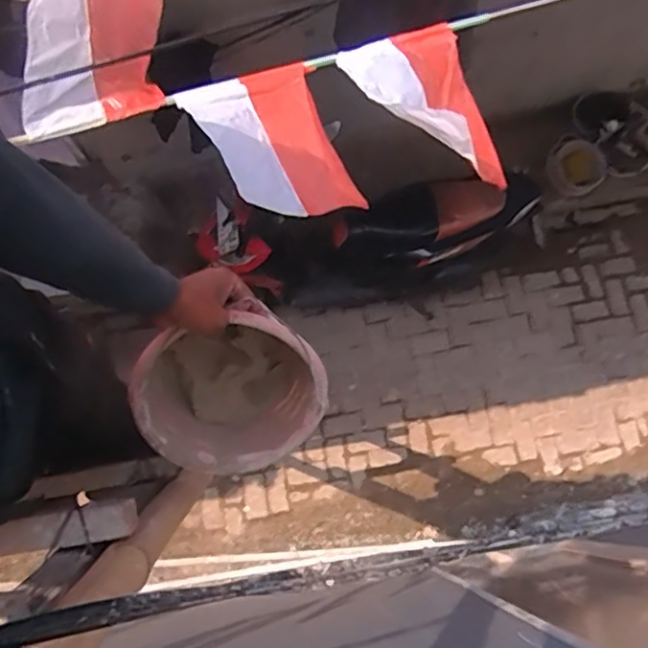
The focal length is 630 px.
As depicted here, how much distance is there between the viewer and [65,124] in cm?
55.3

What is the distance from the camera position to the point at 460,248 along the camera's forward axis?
2.646 m

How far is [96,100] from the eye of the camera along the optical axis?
1.856 feet

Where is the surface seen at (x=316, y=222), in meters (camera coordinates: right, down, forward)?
(-0.029, -0.402, 2.513)

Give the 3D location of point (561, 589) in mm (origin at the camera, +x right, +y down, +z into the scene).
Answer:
(755, 843, 2013)

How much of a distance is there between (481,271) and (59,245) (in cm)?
230.4

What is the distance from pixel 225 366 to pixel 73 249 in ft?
1.148

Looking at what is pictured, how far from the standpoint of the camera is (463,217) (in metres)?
2.394

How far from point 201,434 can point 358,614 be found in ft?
5.267

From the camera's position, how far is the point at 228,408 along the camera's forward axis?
886 mm

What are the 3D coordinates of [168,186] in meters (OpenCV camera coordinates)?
(-0.683, -0.603, 2.773)

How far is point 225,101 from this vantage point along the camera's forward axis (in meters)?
0.555

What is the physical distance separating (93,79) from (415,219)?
2.050 m

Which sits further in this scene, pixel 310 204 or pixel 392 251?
pixel 392 251

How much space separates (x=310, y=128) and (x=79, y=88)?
0.209 meters

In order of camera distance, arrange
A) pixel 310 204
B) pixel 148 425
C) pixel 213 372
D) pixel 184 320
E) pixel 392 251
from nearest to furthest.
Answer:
pixel 310 204, pixel 184 320, pixel 148 425, pixel 213 372, pixel 392 251

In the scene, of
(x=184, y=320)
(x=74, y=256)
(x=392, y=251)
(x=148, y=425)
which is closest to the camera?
(x=74, y=256)

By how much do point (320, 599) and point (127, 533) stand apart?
1.770 m

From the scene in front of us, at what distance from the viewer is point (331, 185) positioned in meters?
0.516

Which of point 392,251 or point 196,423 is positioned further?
point 392,251

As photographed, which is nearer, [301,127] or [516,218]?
[301,127]

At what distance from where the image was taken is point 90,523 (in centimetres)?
68.4

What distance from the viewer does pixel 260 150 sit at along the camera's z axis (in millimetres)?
524
